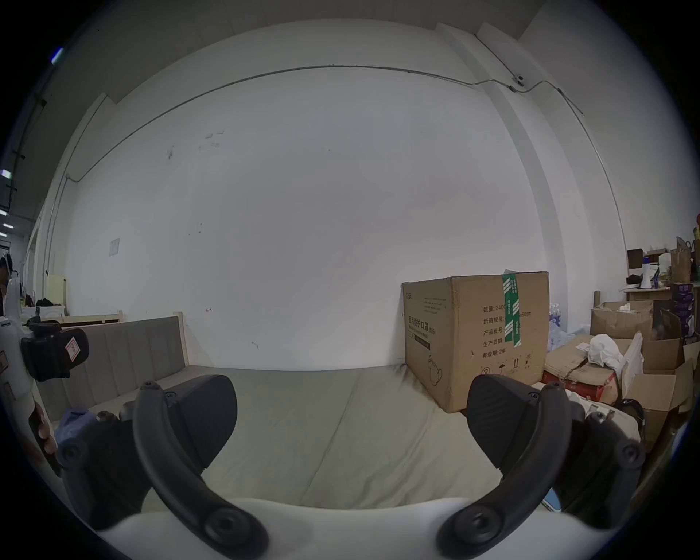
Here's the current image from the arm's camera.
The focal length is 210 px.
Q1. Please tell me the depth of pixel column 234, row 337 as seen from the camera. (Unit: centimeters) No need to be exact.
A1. 117 cm

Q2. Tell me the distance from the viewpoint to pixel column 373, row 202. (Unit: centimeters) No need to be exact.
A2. 126 cm

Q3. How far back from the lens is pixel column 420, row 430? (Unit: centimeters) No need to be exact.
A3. 53 cm

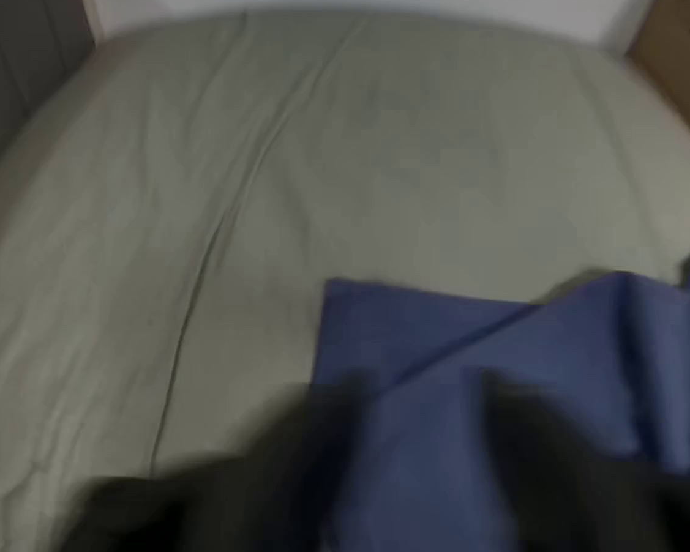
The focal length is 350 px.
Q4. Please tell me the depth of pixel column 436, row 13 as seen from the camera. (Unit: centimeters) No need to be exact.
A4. 54 cm

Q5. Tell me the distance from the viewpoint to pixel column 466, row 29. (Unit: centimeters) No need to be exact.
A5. 51 cm

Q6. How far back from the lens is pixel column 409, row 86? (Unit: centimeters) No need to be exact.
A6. 41 cm

